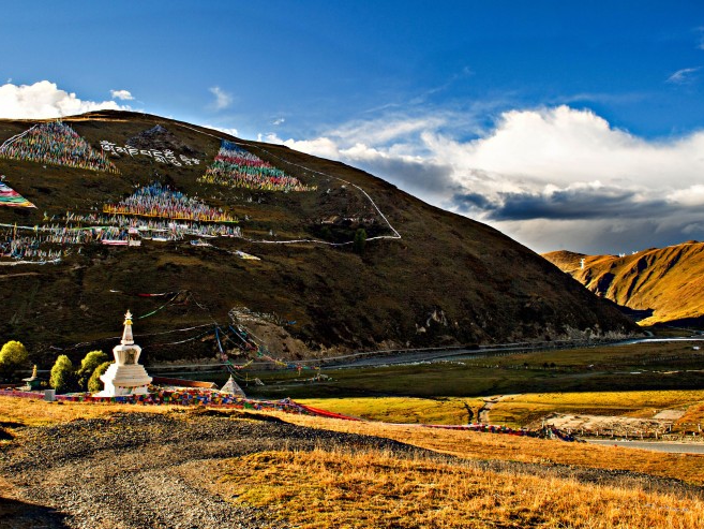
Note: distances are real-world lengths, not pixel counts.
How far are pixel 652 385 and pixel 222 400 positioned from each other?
2571 inches

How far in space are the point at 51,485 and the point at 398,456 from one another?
12029 mm

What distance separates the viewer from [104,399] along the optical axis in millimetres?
37684

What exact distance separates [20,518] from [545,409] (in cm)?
5759

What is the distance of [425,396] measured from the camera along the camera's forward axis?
2896 inches

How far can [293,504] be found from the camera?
1423 cm

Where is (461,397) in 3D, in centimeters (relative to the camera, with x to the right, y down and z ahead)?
(1403, 1716, 7403)

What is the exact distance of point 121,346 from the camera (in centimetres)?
4269

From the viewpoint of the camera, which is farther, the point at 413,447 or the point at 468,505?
the point at 413,447

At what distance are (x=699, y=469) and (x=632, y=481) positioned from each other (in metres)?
9.95

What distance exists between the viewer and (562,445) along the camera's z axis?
35024 millimetres

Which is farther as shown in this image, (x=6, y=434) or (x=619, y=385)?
(x=619, y=385)

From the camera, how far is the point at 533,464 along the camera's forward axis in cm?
2546

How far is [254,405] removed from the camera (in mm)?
41860

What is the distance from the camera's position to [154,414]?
2744 centimetres

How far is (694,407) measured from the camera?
62509 millimetres

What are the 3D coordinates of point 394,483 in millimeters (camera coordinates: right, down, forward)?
(1255, 6456, 16879)

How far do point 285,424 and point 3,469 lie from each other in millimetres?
13774

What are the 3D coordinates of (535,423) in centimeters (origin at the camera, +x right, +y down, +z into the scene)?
(1792, 1558, 5659)

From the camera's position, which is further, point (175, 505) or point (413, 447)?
point (413, 447)

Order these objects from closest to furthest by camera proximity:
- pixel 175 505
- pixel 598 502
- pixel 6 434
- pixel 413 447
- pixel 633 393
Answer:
pixel 175 505 → pixel 598 502 → pixel 6 434 → pixel 413 447 → pixel 633 393

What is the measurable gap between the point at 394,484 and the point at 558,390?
226 feet

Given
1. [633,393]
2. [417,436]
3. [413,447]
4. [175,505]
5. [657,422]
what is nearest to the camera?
[175,505]
